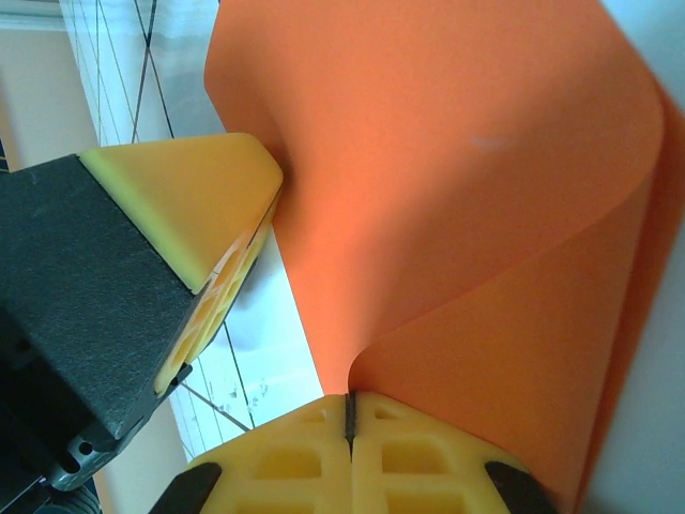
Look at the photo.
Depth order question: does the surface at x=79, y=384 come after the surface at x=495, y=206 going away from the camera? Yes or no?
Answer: yes
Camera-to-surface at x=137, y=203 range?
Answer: I'd say 80 millimeters.
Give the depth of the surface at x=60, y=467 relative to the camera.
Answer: Close to 90 millimeters.
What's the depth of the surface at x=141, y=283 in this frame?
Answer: It's 82 millimeters away.
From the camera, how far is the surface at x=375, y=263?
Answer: Roughly 87 millimeters.
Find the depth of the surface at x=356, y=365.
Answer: The camera is 97 millimeters from the surface at x=356, y=365.
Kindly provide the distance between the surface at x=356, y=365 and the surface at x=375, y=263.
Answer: About 25 millimeters.
